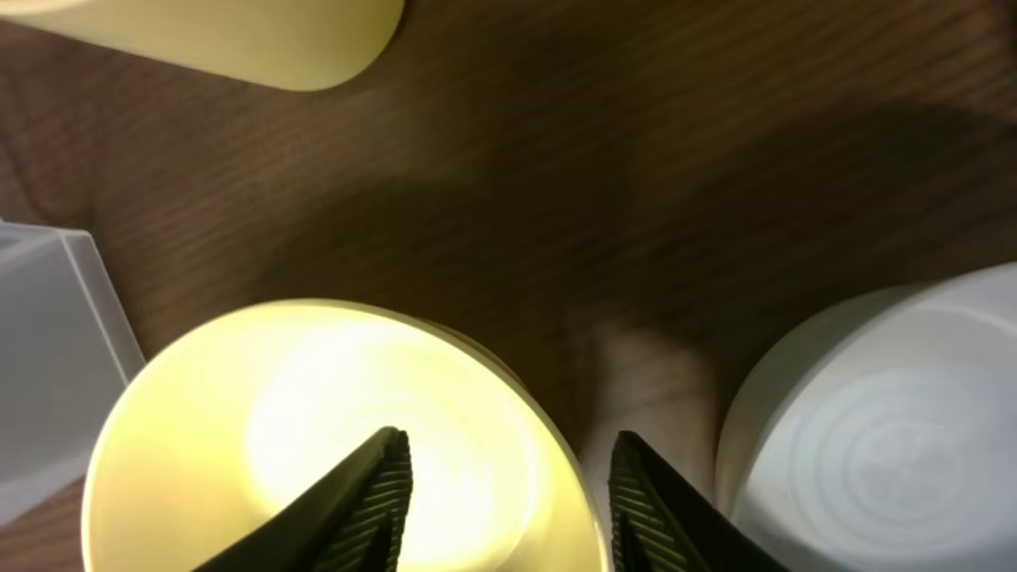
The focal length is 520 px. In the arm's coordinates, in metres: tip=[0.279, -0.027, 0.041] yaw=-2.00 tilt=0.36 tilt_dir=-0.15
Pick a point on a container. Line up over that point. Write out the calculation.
Container: at (72, 359)
Where the gripper would land: (523, 390)
Error right in the image ≈ -0.146 m
Error up in the image ≈ 0.004 m
Image right, in the arm's axes = (cos(yaw), sin(yaw)) = (cos(-2.00), sin(-2.00)) = (-0.416, -0.909)
Image up, in the arm's axes = (-sin(yaw), cos(yaw)) = (0.909, -0.416)
Move = error right · image right + error up · image up = -0.146 · (-0.416, -0.909) + 0.004 · (0.909, -0.416) = (0.064, 0.131) m
Goal = tip + move = (0.279, -0.027) + (0.064, 0.131) = (0.343, 0.104) m
Length of the move = √(0.064² + 0.131²) = 0.146 m
Lined up before the move (within 0.02 m)? 0.146 ≥ 0.02, so no
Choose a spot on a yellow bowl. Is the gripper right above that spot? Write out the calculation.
Yellow bowl: at (274, 388)
Where the gripper would land: (523, 390)
Error right in the image ≈ -0.069 m
Error up in the image ≈ 0.001 m
Image right, in the arm's axes = (cos(yaw), sin(yaw)) = (cos(-2.00), sin(-2.00)) = (-0.416, -0.909)
Image up, in the arm's axes = (-sin(yaw), cos(yaw)) = (0.909, -0.416)
Move = error right · image right + error up · image up = -0.069 · (-0.416, -0.909) + 0.001 · (0.909, -0.416) = (0.030, 0.062) m
Goal = tip + move = (0.279, -0.027) + (0.030, 0.062) = (0.309, 0.035) m
Length of the move = √(0.030² + 0.062²) = 0.069 m
Lined up (within 0.02 m)? 0.069 ≥ 0.02, so no
